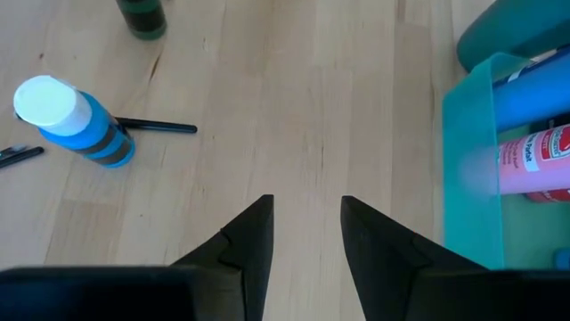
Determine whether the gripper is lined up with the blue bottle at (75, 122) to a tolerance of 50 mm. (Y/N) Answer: N
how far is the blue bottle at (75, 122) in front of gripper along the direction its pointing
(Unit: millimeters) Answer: 55 mm
